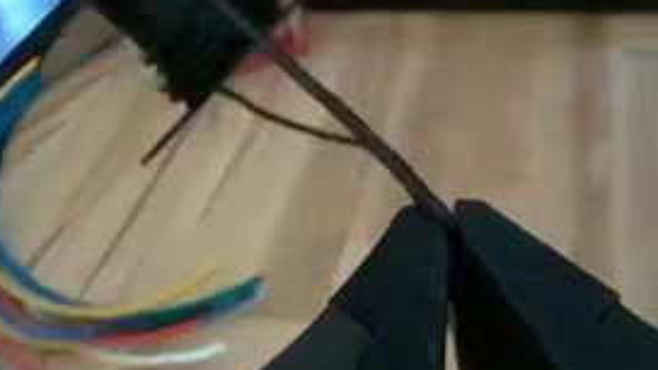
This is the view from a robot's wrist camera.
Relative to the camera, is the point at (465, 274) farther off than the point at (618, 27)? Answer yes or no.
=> No.
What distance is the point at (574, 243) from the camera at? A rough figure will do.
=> 39 centimetres.
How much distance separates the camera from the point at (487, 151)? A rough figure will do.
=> 45 centimetres.
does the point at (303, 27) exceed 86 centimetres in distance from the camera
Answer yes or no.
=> No.
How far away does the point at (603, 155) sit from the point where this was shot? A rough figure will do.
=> 43 centimetres.
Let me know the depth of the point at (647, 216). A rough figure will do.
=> 40 centimetres.
